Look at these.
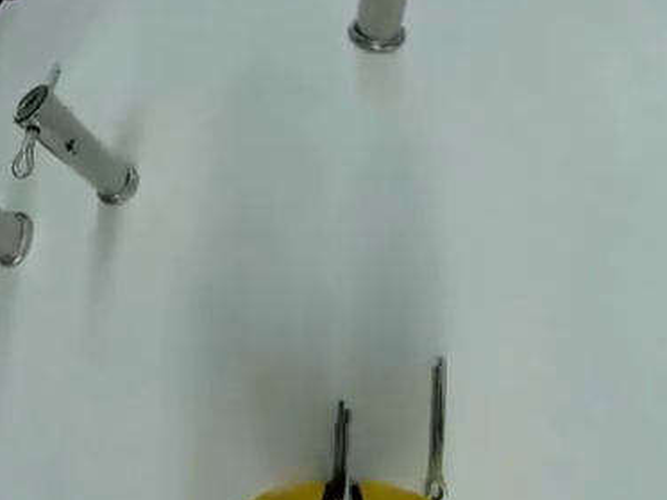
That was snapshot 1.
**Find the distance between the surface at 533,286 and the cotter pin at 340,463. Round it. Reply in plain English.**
The segment joining the surface at 533,286 and the cotter pin at 340,463 has a length of 10 cm.

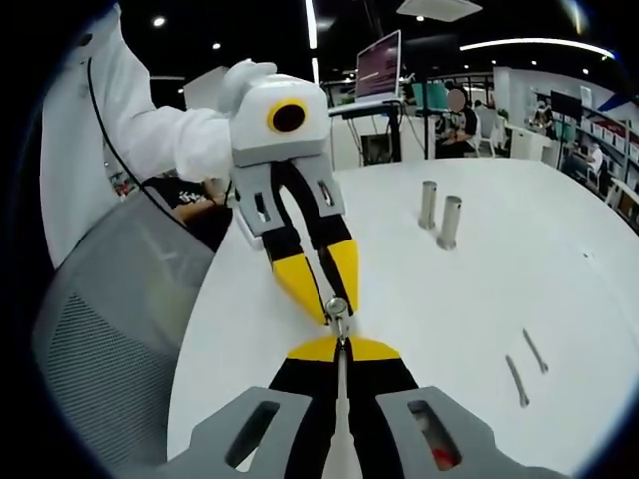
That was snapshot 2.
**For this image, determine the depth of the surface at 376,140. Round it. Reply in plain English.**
The camera is separated from the surface at 376,140 by 214 cm.

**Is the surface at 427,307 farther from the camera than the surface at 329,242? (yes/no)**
Yes

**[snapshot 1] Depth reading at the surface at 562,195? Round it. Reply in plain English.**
From where the picture was taken, the surface at 562,195 is about 14 cm away.

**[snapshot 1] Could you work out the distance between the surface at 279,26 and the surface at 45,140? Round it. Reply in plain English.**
The surface at 279,26 and the surface at 45,140 are 12 cm apart.

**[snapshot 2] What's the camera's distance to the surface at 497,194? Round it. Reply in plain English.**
The surface at 497,194 appears at a camera distance of 33 cm.

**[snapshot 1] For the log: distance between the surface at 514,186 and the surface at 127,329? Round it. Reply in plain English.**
distance from the surface at 514,186 to the surface at 127,329 is roughly 16 cm

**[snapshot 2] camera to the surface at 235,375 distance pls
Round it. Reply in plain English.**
The depth of the surface at 235,375 is 15 cm.

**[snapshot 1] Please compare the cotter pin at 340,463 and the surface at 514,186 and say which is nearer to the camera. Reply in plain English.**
In the depth comparison of the cotter pin at 340,463 and the surface at 514,186, the closer one is the cotter pin at 340,463.

